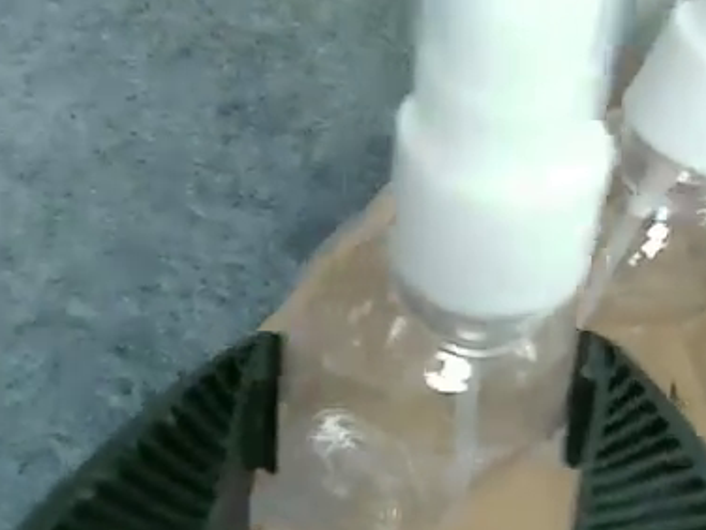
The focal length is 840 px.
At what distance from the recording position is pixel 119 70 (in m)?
0.256

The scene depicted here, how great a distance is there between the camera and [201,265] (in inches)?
8.95

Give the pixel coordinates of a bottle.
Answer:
(509,85)

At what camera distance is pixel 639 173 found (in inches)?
5.33

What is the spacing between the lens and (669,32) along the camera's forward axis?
0.121 metres

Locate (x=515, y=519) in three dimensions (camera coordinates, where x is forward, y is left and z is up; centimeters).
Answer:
(20.2, -3.8, -5.9)

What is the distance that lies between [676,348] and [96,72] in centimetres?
18.4

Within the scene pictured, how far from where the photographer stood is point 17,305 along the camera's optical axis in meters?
0.218

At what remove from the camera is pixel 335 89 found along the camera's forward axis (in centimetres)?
25.9

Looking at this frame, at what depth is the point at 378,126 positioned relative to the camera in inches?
9.99

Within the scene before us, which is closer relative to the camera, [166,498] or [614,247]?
[166,498]

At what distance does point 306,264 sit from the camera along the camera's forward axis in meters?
0.230

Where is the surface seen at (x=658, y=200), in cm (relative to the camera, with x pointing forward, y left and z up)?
(13.7, -5.0, 1.1)

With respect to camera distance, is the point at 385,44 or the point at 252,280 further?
the point at 385,44

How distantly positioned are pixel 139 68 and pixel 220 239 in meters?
0.065

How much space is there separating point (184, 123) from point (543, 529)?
0.482 ft

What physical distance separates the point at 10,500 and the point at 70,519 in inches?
4.77

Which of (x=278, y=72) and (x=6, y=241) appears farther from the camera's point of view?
(x=278, y=72)
